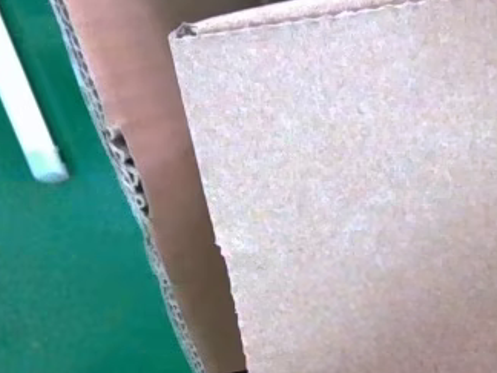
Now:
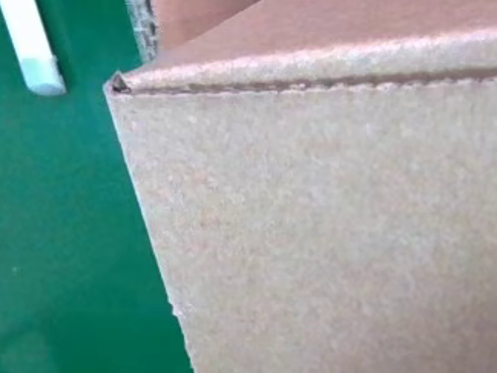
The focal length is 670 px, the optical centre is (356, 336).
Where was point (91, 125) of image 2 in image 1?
[95, 203]
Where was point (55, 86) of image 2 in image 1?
[59, 174]
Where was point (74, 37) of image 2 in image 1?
[73, 127]
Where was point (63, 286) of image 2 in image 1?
[81, 356]
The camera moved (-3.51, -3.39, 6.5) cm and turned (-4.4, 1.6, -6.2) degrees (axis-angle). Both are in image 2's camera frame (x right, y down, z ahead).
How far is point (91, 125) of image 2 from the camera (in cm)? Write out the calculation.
Match in image 1: (95, 203)
Lens distortion: small
Corrected for the turn = (95, 203) rotated by (4.4, -1.6, 6.2) degrees = (87, 117)
Disparity in y = 117 − 125 = -8 px, too small to triangulate
Depth ≈ 120.3 cm
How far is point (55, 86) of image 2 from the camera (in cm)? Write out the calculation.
Match in image 1: (59, 174)
Lens distortion: small
Corrected for the turn = (59, 174) rotated by (4.4, -1.6, 6.2) degrees = (52, 82)
Disparity in y = 82 − 86 = -4 px, too small to triangulate
Depth ≈ 116.8 cm
